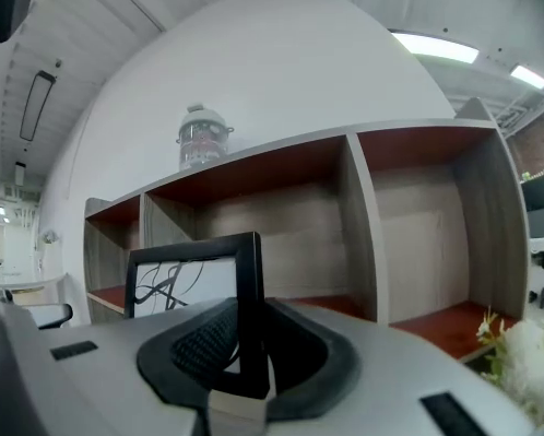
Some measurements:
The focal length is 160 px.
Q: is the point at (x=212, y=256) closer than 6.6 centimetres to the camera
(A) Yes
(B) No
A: (B) No
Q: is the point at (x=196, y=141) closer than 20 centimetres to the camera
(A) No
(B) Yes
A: (A) No
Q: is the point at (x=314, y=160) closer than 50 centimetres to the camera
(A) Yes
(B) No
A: (A) Yes
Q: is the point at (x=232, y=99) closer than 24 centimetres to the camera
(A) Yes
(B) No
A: (B) No
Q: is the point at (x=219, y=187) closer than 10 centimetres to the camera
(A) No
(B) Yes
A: (A) No
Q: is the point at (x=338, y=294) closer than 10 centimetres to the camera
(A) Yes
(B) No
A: (B) No
